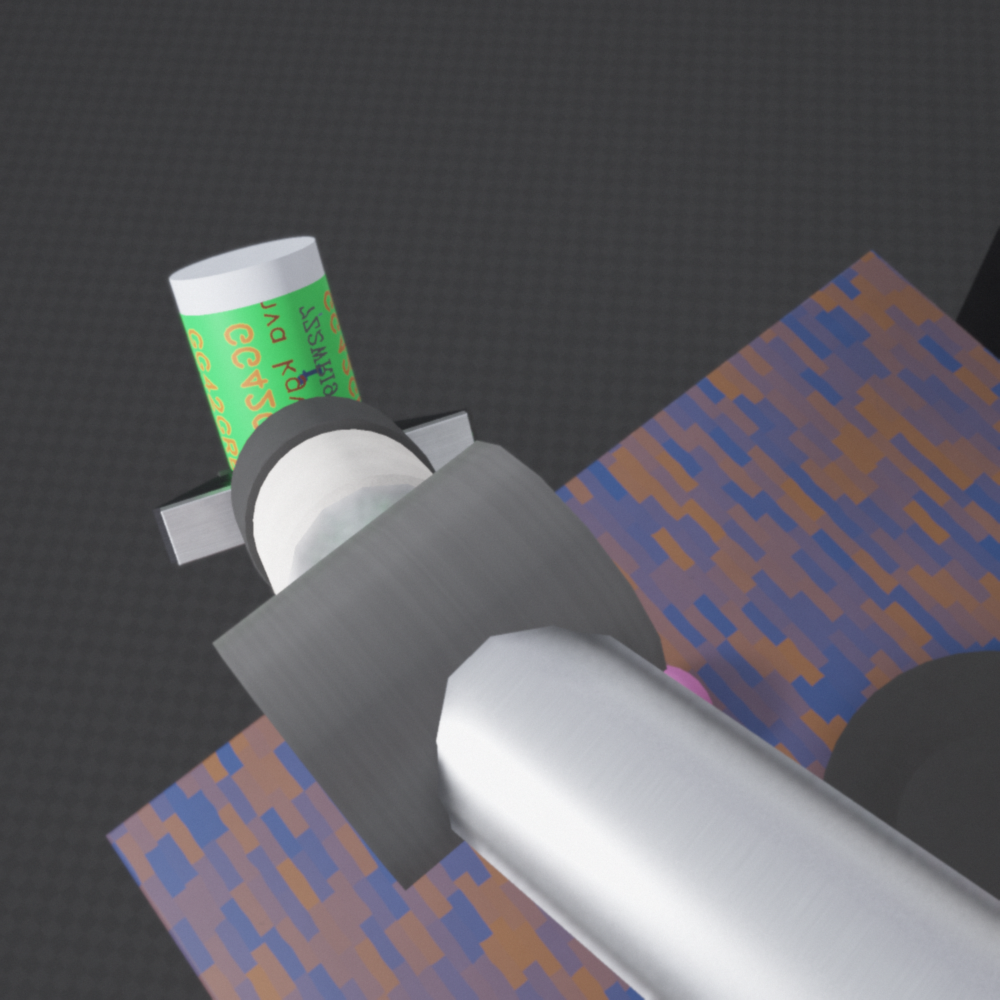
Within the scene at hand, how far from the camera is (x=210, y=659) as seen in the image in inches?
60.75

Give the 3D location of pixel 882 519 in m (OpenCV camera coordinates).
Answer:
(0.260, 0.013, 0.899)

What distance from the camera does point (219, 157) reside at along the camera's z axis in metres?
1.845

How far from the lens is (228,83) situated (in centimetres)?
189.8

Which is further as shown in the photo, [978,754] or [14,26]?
[14,26]

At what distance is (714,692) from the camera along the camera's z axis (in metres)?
0.858

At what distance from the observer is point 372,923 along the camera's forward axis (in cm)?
81.4

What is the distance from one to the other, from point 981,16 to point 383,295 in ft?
3.061

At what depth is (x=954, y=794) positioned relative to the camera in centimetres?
81.7

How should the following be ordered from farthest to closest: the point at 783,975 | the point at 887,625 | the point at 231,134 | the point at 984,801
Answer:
1. the point at 231,134
2. the point at 887,625
3. the point at 984,801
4. the point at 783,975

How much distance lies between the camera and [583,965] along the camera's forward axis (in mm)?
795

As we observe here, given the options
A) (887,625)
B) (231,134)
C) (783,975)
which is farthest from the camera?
(231,134)

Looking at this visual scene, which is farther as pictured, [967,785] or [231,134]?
[231,134]

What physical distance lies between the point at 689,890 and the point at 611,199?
1567 millimetres

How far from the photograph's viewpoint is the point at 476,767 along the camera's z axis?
1.053ft

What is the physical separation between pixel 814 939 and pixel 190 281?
1.253 feet

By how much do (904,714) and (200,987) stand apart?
88.8 cm

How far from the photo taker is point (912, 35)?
184.9 centimetres

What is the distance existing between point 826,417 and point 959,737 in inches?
9.40

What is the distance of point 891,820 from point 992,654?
12.4 centimetres

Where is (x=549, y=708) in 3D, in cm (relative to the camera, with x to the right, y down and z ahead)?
(1.2, 5.0, 31.7)

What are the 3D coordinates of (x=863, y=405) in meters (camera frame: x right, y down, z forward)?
(0.257, -0.067, 0.935)

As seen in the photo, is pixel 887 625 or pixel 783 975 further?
pixel 887 625
